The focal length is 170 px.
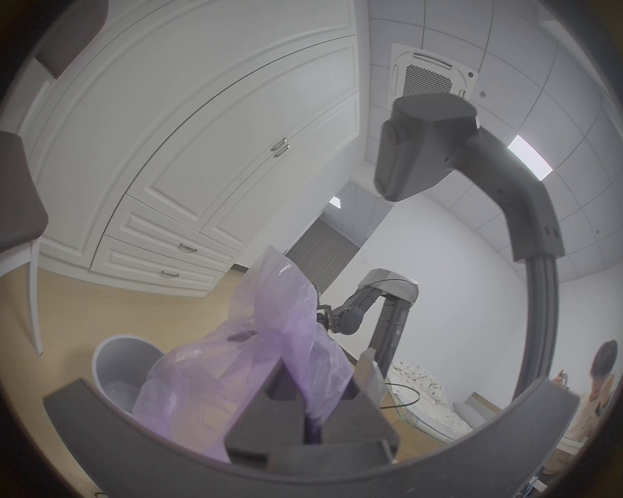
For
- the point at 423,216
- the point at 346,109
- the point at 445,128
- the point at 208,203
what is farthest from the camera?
the point at 423,216

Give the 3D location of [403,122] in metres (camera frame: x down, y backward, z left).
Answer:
(-0.088, -0.089, -0.063)

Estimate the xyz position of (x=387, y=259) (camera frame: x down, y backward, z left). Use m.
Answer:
(0.139, -2.358, -1.135)

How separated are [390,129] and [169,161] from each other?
69.6 centimetres

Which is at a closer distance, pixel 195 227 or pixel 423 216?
pixel 195 227

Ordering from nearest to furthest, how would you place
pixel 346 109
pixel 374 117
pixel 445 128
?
pixel 445 128, pixel 346 109, pixel 374 117

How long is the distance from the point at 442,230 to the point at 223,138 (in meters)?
2.97

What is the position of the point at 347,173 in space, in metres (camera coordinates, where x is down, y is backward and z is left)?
(-1.333, -2.743, -0.629)

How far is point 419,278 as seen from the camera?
213.3 centimetres

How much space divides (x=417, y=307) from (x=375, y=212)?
9.146 feet

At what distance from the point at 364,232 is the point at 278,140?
5299 mm

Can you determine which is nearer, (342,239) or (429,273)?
(429,273)

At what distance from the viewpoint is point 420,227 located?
7.732 feet

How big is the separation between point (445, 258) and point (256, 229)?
8.600ft

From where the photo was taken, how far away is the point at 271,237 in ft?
7.58

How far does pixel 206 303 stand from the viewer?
1050 mm

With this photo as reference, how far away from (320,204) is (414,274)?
1.85m

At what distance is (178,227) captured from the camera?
63.2 cm

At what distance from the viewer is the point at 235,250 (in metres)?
1.05

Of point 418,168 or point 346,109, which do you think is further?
point 346,109

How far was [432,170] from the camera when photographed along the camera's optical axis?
0.445ft

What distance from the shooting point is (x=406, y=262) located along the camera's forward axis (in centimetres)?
229.1

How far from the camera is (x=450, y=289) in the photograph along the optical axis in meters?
1.99
